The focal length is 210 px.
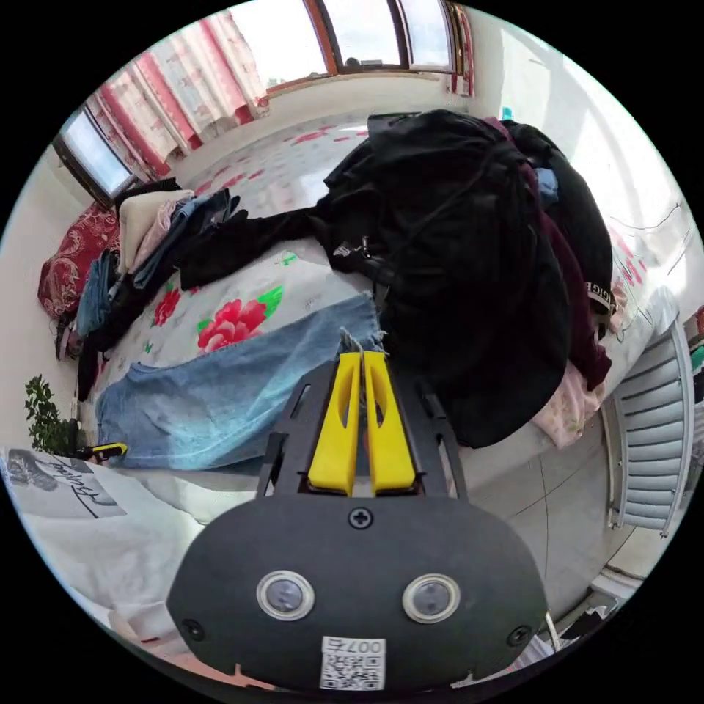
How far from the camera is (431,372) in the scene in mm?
274

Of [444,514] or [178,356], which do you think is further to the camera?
[178,356]

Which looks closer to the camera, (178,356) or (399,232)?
(399,232)

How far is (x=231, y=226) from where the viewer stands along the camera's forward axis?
462 millimetres

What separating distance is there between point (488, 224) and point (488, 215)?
0.015 meters

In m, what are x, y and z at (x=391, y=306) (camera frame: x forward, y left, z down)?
(0.302, -0.055, -0.080)

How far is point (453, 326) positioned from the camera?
265mm

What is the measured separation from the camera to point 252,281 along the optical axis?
1.457 ft

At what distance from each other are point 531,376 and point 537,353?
3.5 centimetres

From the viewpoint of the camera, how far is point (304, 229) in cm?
43.4

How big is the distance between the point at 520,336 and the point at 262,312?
46.8cm

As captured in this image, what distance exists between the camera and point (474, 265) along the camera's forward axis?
0.736 feet

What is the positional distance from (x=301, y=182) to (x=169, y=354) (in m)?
0.722

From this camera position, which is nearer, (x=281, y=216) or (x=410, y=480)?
(x=410, y=480)

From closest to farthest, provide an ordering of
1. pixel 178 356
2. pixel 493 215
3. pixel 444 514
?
pixel 444 514
pixel 493 215
pixel 178 356

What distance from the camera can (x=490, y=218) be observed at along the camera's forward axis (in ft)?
0.693

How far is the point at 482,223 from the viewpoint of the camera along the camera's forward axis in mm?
216

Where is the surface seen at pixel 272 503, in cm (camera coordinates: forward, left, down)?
(4.7, 2.3, 4.0)

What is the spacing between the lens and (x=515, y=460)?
10.21 inches

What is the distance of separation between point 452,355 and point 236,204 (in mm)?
929

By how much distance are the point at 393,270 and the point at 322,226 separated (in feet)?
0.731

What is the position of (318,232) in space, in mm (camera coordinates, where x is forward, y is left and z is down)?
(408, 82, -284)

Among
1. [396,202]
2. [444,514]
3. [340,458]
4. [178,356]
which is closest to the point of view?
[444,514]
